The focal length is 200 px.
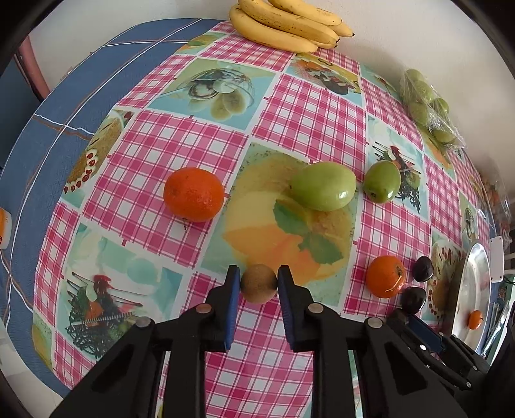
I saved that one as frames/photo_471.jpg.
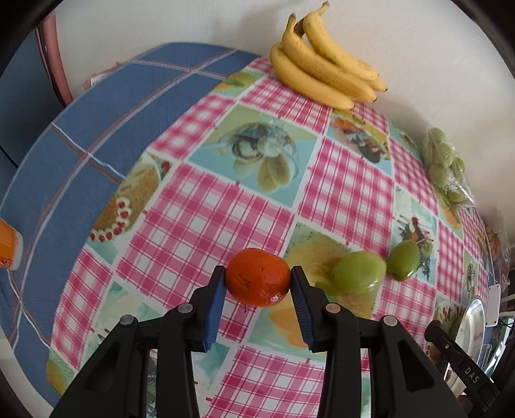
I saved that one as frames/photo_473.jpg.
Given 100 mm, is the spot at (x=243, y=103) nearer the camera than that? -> no
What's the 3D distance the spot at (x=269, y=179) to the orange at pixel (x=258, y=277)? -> roughly 116 mm
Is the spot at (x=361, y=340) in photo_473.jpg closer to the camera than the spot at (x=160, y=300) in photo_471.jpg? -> yes
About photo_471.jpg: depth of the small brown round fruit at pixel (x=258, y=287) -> roughly 116 mm
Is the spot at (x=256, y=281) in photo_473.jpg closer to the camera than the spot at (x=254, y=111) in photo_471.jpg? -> yes
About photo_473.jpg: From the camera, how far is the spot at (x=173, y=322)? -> roughly 66 mm
